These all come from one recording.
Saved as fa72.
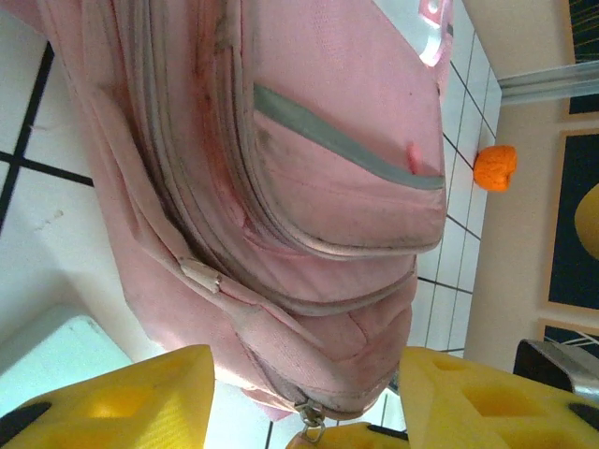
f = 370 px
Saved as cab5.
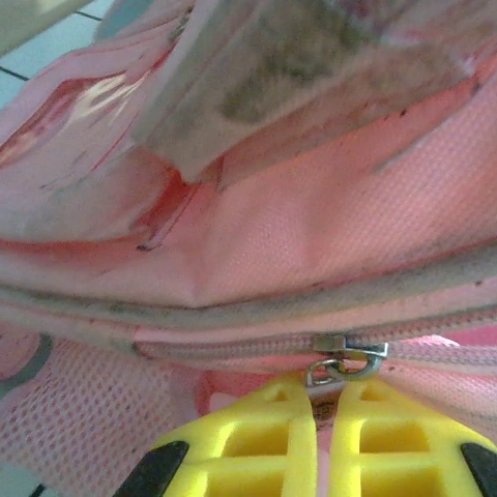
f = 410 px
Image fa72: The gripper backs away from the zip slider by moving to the right.
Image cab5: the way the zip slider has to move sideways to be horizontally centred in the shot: left.
